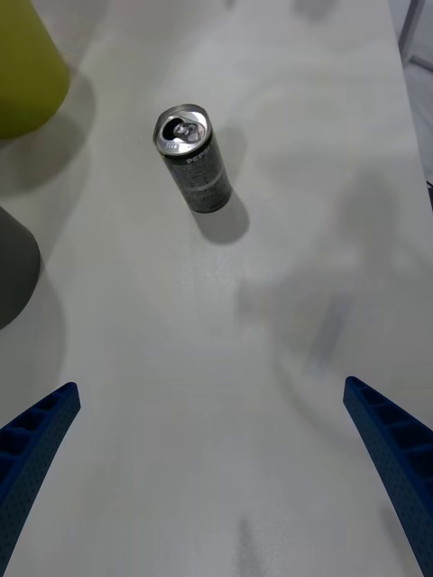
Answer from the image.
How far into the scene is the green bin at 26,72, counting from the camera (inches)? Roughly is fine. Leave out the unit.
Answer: 17
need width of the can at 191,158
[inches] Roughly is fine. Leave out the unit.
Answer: 2
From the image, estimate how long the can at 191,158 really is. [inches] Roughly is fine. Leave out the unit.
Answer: 4
